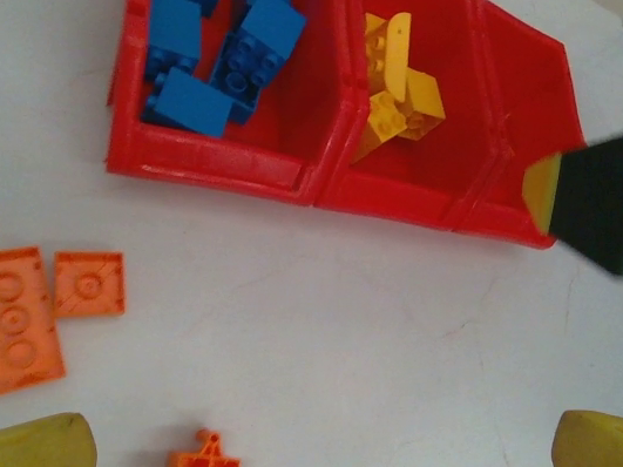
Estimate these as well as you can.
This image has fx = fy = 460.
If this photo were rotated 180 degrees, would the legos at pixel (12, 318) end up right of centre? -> yes
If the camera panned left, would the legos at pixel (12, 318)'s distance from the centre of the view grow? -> no
